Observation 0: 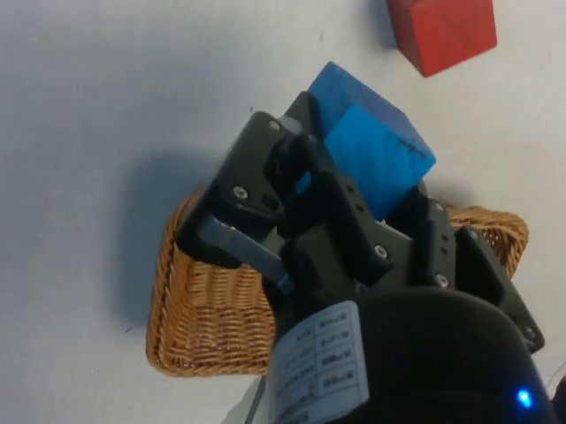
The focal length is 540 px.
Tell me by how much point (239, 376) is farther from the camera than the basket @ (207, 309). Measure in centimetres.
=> 9.2 centimeters
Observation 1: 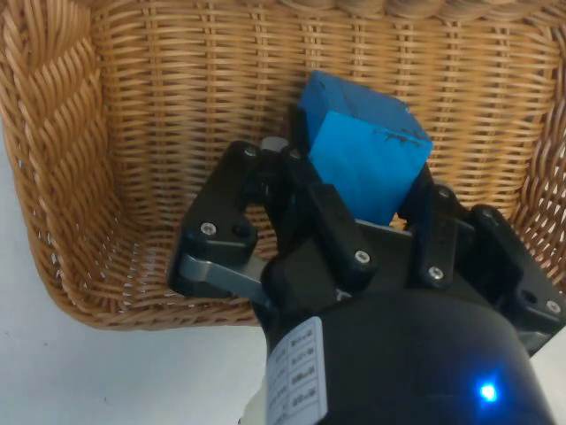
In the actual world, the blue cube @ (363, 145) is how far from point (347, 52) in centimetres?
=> 9.0 centimeters
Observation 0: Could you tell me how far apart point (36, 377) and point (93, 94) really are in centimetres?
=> 30.5 centimeters
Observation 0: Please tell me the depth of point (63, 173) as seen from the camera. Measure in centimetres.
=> 38.7 centimeters
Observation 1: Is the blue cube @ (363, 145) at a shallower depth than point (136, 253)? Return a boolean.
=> true
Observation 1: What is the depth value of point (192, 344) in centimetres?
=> 39.0 centimeters
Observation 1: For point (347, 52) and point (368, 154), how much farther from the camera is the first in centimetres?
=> 6.9 centimeters
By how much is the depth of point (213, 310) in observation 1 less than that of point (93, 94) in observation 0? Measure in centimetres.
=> 6.6 centimeters
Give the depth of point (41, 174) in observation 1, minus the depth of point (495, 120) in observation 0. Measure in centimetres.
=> -19.7 centimeters
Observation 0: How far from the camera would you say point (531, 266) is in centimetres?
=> 55.4 centimeters
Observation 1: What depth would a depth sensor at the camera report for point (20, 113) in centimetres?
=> 21.8 centimeters
